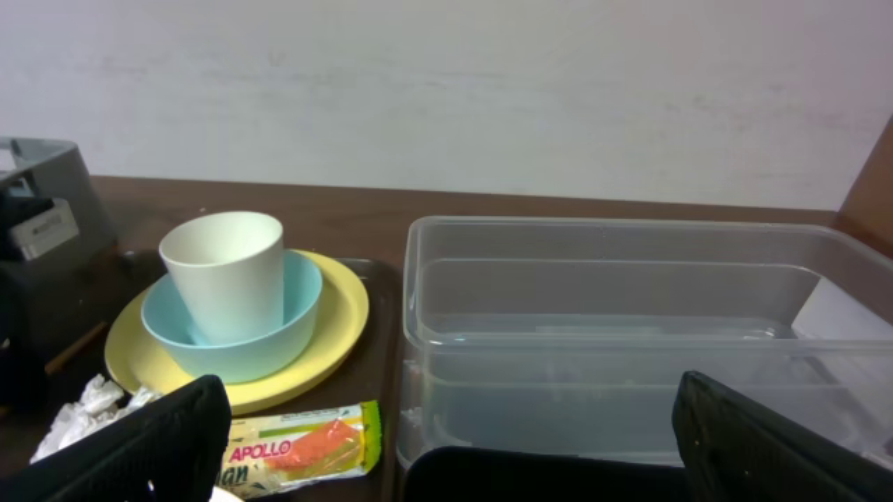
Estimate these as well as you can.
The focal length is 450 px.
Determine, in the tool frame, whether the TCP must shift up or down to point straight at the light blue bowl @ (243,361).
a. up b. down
b

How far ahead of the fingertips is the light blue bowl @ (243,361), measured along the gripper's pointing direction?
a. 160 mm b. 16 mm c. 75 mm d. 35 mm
a

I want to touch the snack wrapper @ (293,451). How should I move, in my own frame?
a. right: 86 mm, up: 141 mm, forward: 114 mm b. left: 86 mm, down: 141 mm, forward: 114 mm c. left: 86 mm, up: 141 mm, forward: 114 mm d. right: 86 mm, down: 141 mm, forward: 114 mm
b

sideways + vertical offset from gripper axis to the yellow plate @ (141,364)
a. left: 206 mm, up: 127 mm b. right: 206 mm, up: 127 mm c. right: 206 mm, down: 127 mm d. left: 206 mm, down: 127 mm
d

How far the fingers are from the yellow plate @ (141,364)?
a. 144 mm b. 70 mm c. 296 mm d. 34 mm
c

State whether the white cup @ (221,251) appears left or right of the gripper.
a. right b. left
b

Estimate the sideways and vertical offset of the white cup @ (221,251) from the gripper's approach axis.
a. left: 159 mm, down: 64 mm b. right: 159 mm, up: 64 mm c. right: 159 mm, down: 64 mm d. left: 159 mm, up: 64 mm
a

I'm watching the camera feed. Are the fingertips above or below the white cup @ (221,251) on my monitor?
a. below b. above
a

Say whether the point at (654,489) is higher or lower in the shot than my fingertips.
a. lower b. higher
a

